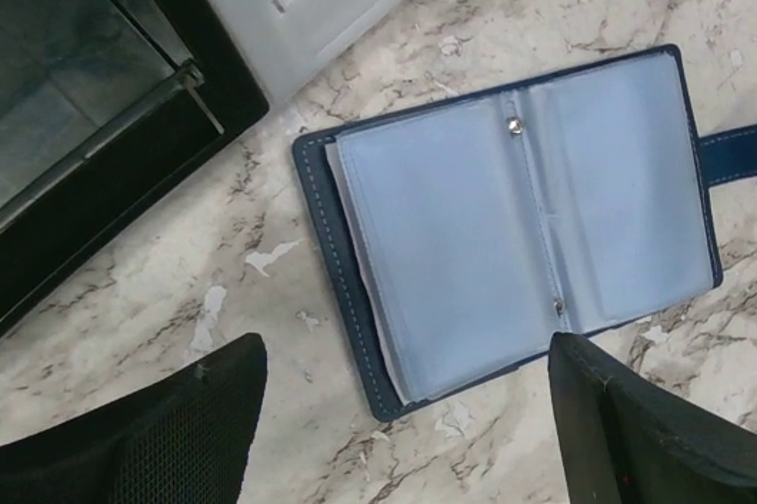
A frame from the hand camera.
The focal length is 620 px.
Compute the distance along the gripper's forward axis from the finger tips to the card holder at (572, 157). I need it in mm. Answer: 98 millimetres
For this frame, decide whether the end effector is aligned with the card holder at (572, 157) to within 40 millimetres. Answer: No
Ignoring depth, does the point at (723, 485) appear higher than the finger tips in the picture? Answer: No
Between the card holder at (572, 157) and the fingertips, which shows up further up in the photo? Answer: The card holder at (572, 157)
